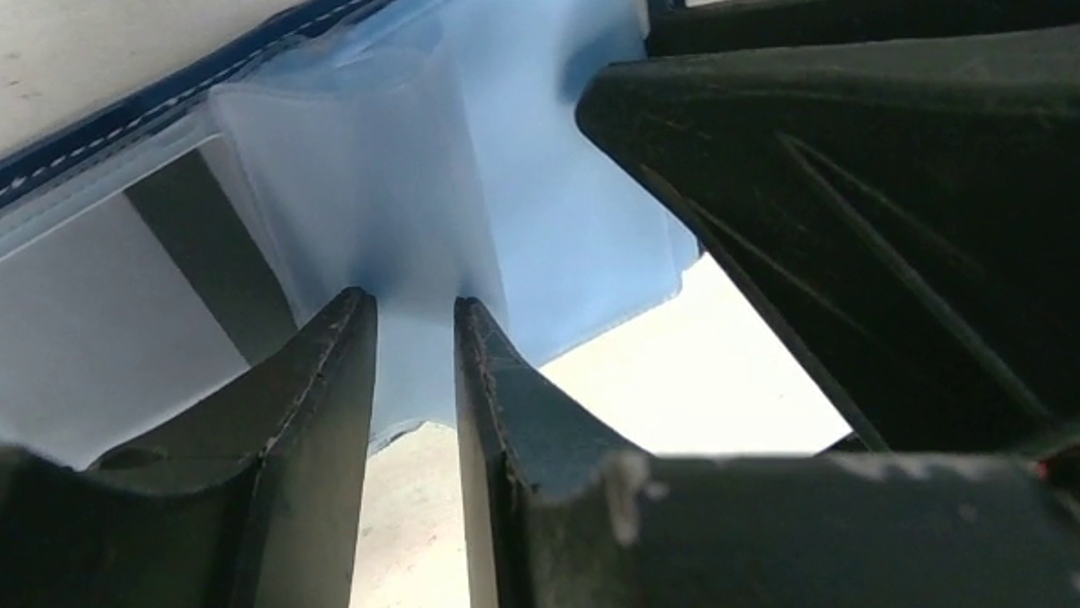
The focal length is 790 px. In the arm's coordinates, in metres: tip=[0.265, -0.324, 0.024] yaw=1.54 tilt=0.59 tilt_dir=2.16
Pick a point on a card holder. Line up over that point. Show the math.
Card holder: at (33, 311)
Going straight down, the gripper lands at: (397, 291)
Gap right in the picture ≈ -0.062 m
Gap up in the picture ≈ 0.013 m (measured parallel to the ground, though from here the point appears below the landing spot)
Picture right, in the arm's axes = (cos(yaw), sin(yaw)) = (cos(1.54), sin(1.54)) = (0.031, 1.000)
Picture up, in the arm's axes = (-sin(yaw), cos(yaw)) = (-1.000, 0.031)
Move = gap right × picture right + gap up × picture up = -0.062 × (0.031, 1.000) + 0.013 × (-1.000, 0.031) = (-0.015, -0.062) m
Goal = tip + move = (0.265, -0.324) + (-0.015, -0.062) = (0.250, -0.386) m
Distance to move = √((-0.015)² + (-0.062)²) = 0.064 m
Lined up before moving (within 0.02 m)? 0.064 ≥ 0.02, so no
